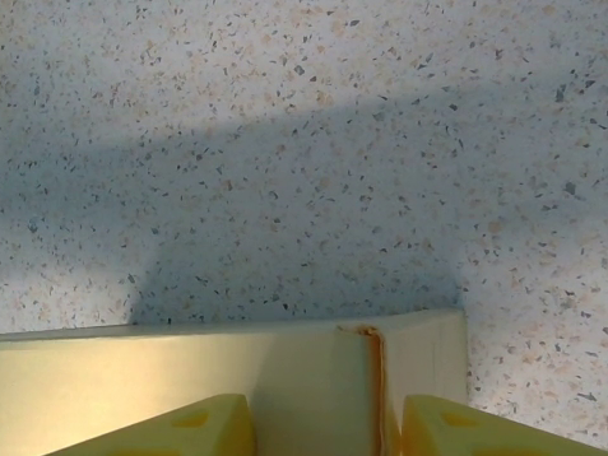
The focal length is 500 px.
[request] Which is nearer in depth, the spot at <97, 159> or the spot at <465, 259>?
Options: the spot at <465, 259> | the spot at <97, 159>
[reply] the spot at <465, 259>
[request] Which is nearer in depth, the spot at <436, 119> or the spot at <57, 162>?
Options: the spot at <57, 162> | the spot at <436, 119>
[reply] the spot at <436, 119>
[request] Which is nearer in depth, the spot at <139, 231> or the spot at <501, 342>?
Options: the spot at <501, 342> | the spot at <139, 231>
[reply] the spot at <501, 342>
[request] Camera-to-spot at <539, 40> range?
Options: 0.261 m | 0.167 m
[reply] 0.167 m
